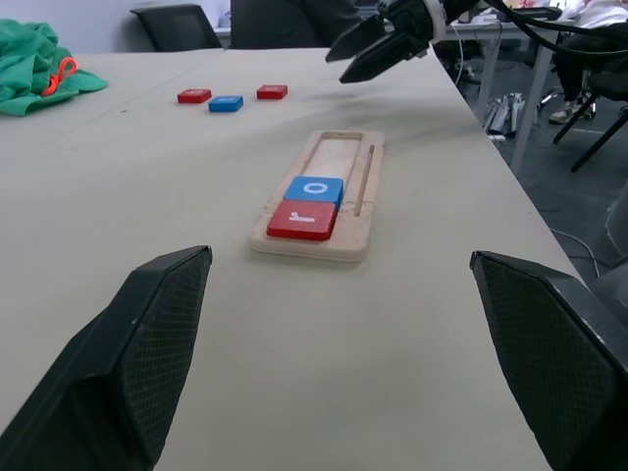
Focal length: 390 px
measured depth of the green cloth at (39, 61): 16.8 in
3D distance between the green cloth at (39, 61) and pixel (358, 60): 14.0 in
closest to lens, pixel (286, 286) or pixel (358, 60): pixel (286, 286)
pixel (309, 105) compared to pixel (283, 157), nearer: pixel (283, 157)
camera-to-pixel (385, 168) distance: 11.1 in
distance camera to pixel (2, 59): 16.4 in
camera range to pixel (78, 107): 18.6 in
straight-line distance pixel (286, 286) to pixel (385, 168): 5.7 in
